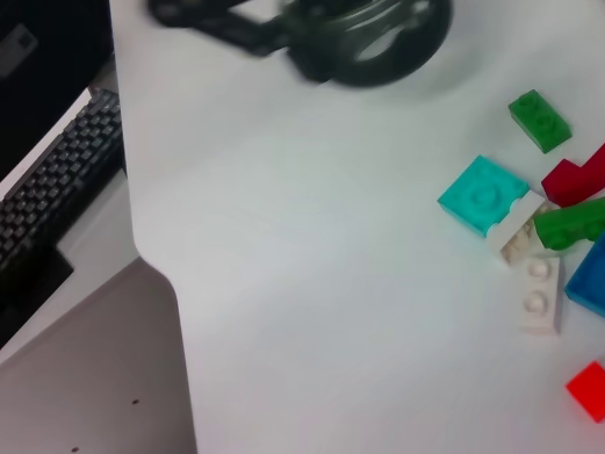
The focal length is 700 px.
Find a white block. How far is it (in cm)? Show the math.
Location: (509, 237)
Endpoints: (495, 254), (546, 201)
Size in pixels = √((546 − 495)² + (254 − 201)²) = 74 px
Physical size ≈ 3.4 cm
Distance from the camera = focal length × physical size / size in pixels = 700 × 3.4 / 74 = 32.2 cm
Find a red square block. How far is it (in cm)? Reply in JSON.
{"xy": [595, 388], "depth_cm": 26.7}
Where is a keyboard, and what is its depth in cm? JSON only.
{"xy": [52, 194], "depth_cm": 82.7}
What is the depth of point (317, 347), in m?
0.34
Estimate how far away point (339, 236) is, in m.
0.37
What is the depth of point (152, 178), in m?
0.47
